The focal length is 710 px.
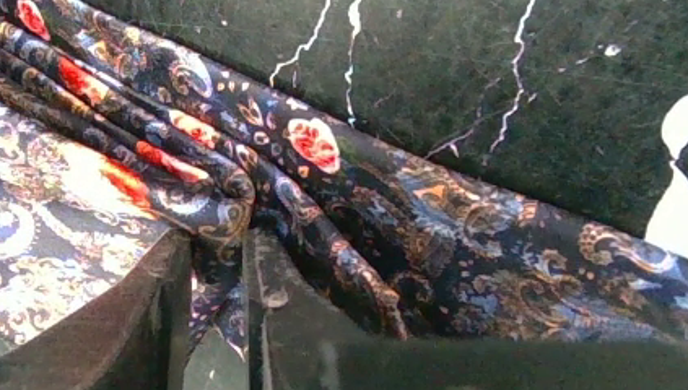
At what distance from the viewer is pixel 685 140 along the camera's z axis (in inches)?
4.02

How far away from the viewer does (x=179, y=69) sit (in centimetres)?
14.3

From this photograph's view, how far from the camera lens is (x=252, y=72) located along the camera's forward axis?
0.137 m

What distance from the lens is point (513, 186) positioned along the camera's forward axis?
119mm

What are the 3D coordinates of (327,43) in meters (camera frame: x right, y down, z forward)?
(-0.003, -0.027, 0.125)

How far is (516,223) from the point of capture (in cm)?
11.7

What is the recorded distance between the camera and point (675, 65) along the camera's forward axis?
0.323 feet

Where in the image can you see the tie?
(49, 137)

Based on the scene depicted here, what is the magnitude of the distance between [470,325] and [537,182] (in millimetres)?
30

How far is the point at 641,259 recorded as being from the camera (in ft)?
0.360

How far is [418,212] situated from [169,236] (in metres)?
0.048

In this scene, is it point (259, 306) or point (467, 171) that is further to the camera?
point (467, 171)

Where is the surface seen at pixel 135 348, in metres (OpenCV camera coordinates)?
(-0.026, 0.019, 0.086)

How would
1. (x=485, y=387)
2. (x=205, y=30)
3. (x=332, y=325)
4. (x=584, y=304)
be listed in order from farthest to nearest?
(x=205, y=30), (x=584, y=304), (x=332, y=325), (x=485, y=387)

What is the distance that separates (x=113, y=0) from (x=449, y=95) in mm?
80

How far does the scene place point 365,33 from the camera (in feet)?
0.396

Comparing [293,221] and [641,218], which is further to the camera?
[293,221]

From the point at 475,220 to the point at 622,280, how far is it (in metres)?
0.023
